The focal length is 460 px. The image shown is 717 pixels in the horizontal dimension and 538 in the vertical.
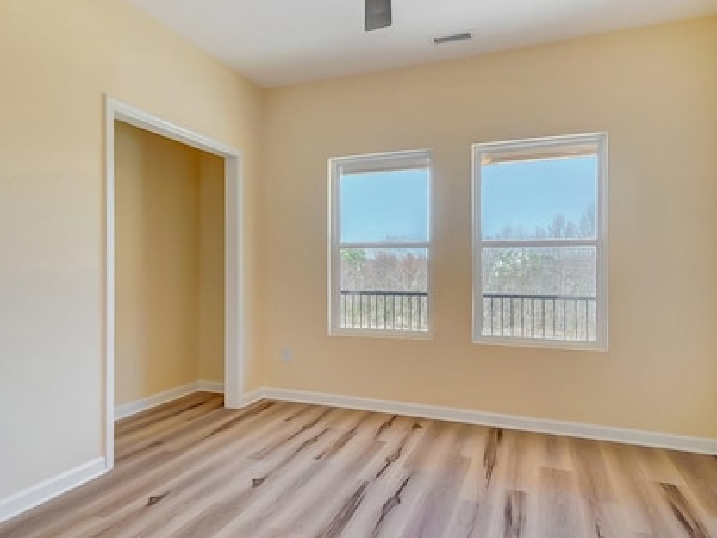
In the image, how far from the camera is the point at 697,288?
3098mm

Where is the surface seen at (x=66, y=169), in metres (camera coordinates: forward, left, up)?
(2.42, 1.58, 0.54)

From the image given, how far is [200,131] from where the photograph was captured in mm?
3422

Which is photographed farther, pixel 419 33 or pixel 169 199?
pixel 169 199

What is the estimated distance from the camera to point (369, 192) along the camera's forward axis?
13.3 feet

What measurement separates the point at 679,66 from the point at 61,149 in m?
3.85

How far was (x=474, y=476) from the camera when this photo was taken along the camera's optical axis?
2.70 metres

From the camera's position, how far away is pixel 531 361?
3.47 metres

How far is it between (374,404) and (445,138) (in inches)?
89.0

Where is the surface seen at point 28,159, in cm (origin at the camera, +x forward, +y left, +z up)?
(223, 165, 55)

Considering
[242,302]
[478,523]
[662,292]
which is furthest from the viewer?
[242,302]

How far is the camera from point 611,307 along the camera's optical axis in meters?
3.28

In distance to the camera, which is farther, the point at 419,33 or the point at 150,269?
the point at 150,269

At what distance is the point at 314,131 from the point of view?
411 cm

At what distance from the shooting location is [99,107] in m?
2.60

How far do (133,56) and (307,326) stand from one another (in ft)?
8.08

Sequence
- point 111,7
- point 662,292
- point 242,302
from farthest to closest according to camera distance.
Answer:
point 242,302, point 662,292, point 111,7

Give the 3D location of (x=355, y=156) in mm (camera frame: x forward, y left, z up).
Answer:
(3970, 29, 979)

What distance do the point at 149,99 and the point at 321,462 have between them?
2.57m

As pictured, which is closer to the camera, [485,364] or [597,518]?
[597,518]

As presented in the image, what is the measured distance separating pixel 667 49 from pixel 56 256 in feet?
13.1

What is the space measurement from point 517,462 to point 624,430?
927 millimetres

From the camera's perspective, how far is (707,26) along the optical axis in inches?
120
